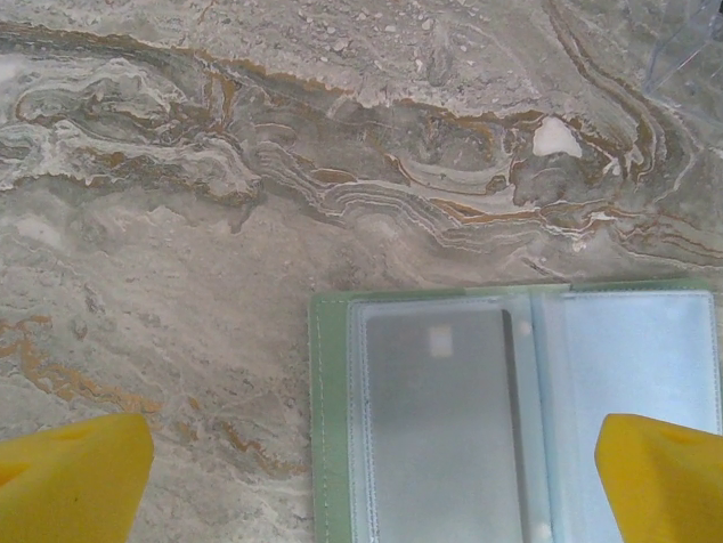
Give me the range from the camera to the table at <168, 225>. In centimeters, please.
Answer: 16.4 cm
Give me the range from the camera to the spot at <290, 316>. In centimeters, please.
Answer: 16.4 cm
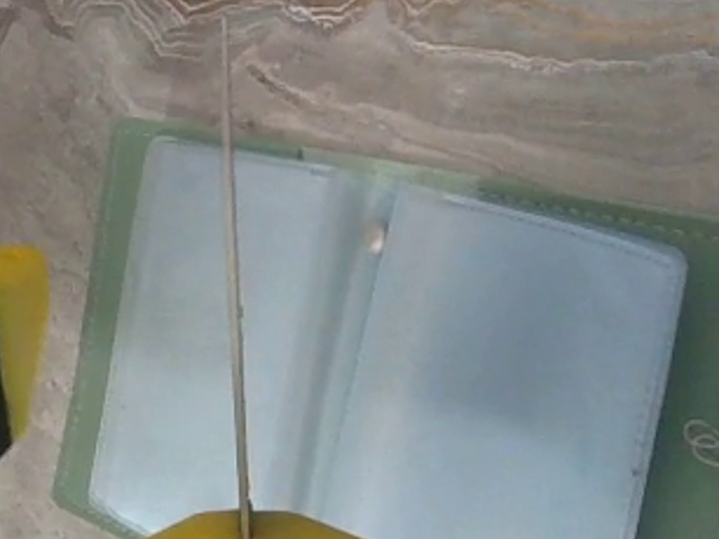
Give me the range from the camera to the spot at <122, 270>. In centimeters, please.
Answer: 24.0 cm
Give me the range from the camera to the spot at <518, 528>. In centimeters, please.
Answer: 17.4 cm
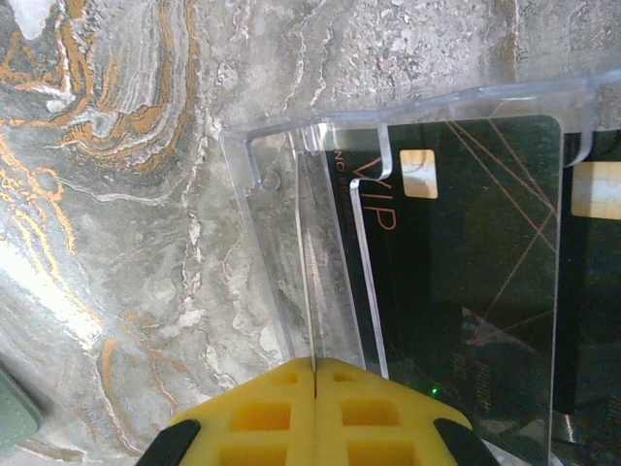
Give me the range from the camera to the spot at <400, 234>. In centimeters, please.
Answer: 8.9 cm
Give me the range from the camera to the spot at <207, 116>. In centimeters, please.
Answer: 11.4 cm
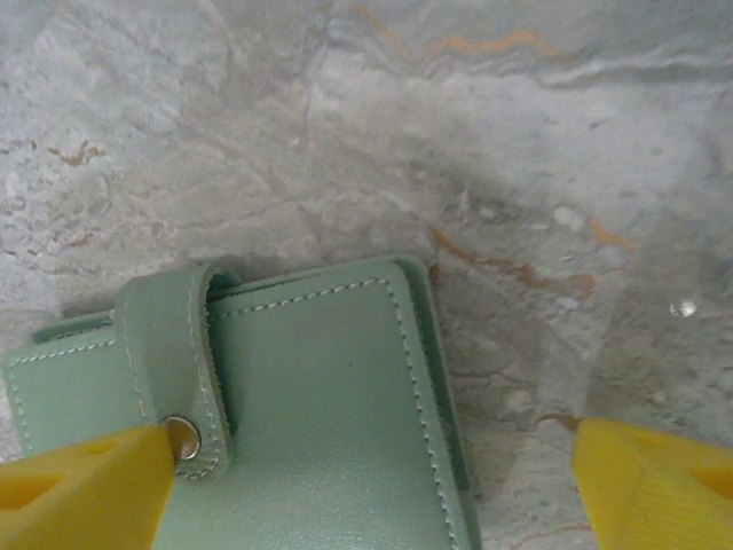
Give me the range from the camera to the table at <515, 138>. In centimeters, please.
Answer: 8.7 cm
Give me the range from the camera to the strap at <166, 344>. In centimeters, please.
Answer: 9.7 cm
